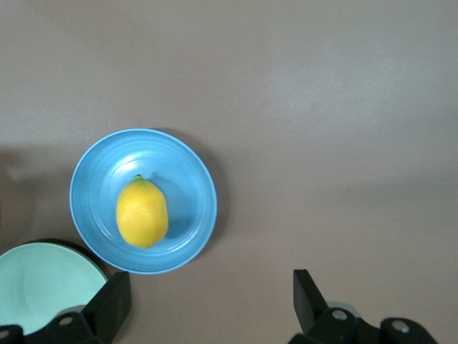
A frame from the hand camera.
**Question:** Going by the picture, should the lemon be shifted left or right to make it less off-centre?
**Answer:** right

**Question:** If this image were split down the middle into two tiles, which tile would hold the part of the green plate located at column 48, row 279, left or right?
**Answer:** left

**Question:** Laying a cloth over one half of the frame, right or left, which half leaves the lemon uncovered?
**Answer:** right

